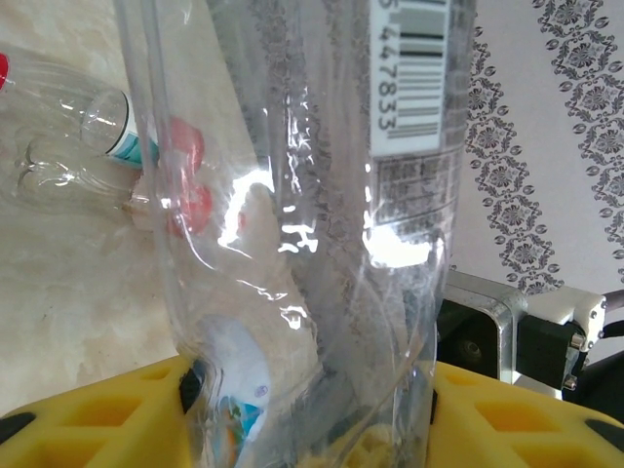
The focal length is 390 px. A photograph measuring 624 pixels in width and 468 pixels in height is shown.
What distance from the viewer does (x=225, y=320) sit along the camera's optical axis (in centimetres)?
7.7

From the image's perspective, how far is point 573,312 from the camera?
141 mm

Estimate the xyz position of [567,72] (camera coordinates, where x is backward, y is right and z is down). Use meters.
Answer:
(-0.507, 0.351, -0.220)

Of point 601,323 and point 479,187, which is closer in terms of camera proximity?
point 601,323

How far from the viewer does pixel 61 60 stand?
1.167 feet

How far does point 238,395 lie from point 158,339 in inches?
12.68

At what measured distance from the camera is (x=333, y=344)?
74mm

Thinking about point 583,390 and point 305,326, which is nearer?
point 305,326

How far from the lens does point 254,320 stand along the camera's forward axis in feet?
0.25

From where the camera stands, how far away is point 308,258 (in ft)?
0.24

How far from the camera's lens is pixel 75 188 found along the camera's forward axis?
33.2 cm

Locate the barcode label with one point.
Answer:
(419, 68)

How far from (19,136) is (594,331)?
0.39m

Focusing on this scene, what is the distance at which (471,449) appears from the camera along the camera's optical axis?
0.198 ft

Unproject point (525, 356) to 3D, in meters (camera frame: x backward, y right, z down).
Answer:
(-0.141, 0.081, 0.044)

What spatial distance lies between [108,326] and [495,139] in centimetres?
54.6

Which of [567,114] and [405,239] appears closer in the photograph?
[405,239]

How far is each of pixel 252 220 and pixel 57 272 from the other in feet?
0.96
